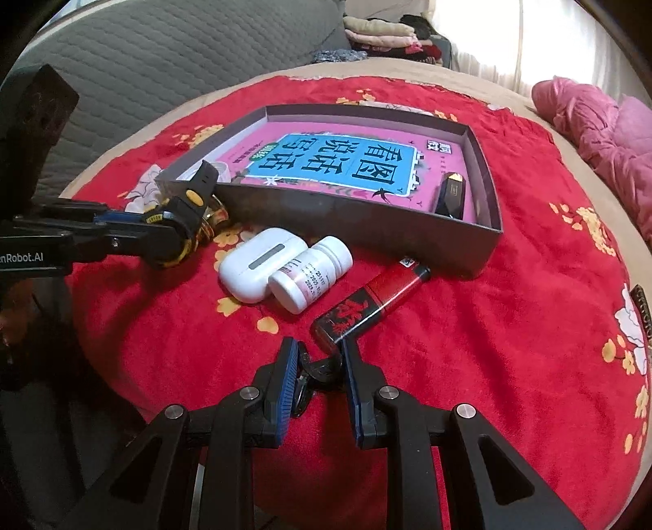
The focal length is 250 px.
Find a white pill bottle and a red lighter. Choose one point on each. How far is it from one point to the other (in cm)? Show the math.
White pill bottle: pixel (306, 277), depth ≈ 13.5 cm
Red lighter: pixel (367, 306), depth ≈ 13.7 cm
Difference across the image ≈ 3.7 cm
Depth difference = 13.7 − 13.5 = 0.2 cm
Distance = √(difference across the image² + depth difference²) = √(3.7² + 0.2²) = 3.7 cm
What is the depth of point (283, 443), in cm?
9.8
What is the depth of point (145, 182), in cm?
23.1
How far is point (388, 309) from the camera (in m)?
0.137
